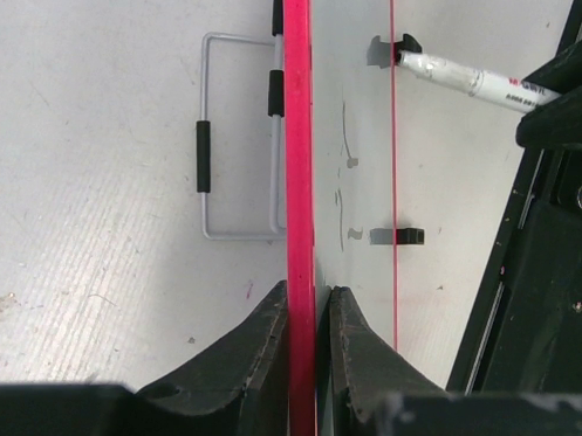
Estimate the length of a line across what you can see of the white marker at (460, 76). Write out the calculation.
Real size ~ 5.3 cm
Edge pixels: (400, 57), (544, 103)
Apparent size = sqrt((544 - 400)**2 + (103 - 57)**2) = 151 px
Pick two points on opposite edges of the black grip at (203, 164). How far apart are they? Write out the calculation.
Real size ~ 5.3 cm
Edge pixels: (203, 120), (203, 192)
Apparent size = 192 - 120 = 72 px
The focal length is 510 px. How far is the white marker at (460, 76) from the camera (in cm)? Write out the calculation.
Distance = focal length * real size / apparent size = 510 * 5.3 / 151 = 17.9 cm
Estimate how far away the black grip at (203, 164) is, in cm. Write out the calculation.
Distance = focal length * real size / apparent size = 510 * 5.3 / 72 = 37.5 cm
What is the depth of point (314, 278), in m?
0.115
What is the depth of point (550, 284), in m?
0.479
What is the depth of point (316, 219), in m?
0.120
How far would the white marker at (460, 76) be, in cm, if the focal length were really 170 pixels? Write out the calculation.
Distance = focal length * real size / apparent size = 170 * 5.3 / 151 = 6.0 cm
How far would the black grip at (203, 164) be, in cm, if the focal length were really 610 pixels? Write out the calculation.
Distance = focal length * real size / apparent size = 610 * 5.3 / 72 = 44.9 cm
